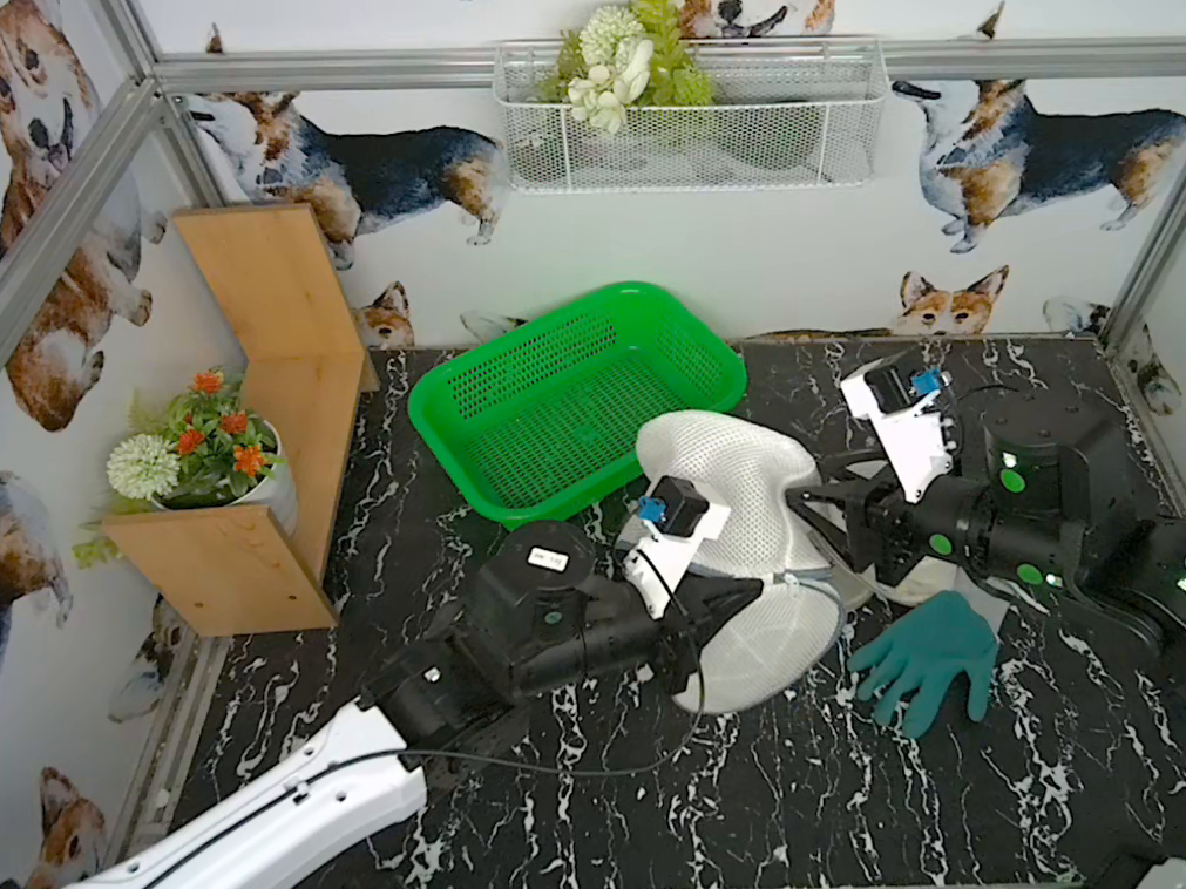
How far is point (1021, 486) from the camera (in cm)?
49.7
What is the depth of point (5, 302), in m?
0.700
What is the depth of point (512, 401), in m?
1.159
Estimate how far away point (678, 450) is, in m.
0.654
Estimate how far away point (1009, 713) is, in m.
0.902
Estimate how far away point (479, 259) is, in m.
1.161
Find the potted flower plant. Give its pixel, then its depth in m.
(208, 448), 0.840 m
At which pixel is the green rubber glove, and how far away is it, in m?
(943, 636), 0.945 m
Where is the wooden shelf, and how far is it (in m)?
(228, 570), 0.853 m
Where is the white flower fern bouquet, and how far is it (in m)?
(616, 63), 0.810 m
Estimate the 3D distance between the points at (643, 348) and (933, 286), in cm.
41.5
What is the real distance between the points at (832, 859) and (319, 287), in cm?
84.1
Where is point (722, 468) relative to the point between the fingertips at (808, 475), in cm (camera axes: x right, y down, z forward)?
-6.7, -0.6, -1.1
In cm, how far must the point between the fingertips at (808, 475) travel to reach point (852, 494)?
9.0
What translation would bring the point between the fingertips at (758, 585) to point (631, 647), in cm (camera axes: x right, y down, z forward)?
-9.4, 2.8, -7.4
